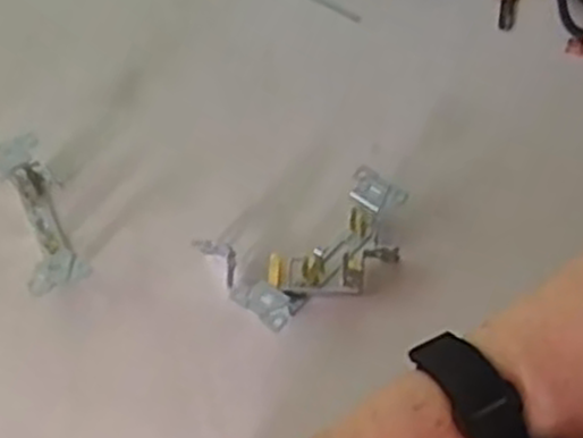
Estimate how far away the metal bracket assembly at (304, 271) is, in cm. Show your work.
Endpoints: (224, 280), (406, 200)
Physical size ≈ 10.4 cm
Size in the image = sqrt((406 - 224)^2 + (280 - 200)^2) = 199 px
Focal length ≈ 860 px
Distance from the camera = focal length * physical size / size in the image = 860 * 10.4 / 199 = 44.9 cm
